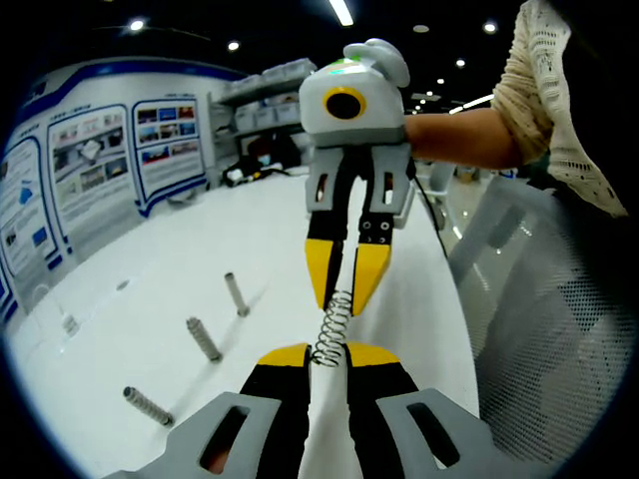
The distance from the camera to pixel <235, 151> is 278.8 cm.
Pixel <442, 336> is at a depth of 17.8 cm.
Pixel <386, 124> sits 12.4 cm from the camera.
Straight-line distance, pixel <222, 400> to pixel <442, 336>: 20.7 cm.
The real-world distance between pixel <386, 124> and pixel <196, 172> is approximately 270.1 cm.
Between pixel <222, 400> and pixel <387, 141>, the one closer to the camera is pixel <222, 400>.
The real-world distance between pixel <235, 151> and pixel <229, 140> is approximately 20.9 cm.
